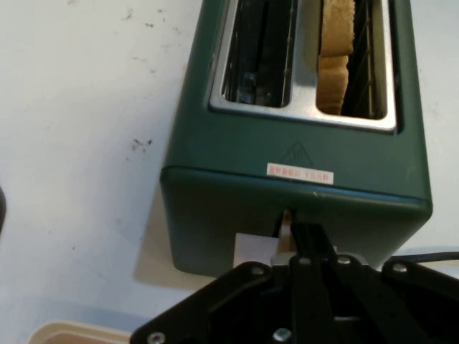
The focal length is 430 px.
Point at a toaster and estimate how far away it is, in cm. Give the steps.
Position in the image: (255, 153)
Edges: (170, 140), (422, 125)
Apparent span = √((422 - 170)² + (140 - 125)²) = 252 px
True span ≈ 12.2 cm
Distance from the camera = focal length × true span / apparent span = 430 × 12.2 / 252 = 20.8 cm
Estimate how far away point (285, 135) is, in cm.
20.2
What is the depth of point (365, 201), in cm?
18.9
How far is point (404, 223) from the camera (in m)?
0.196
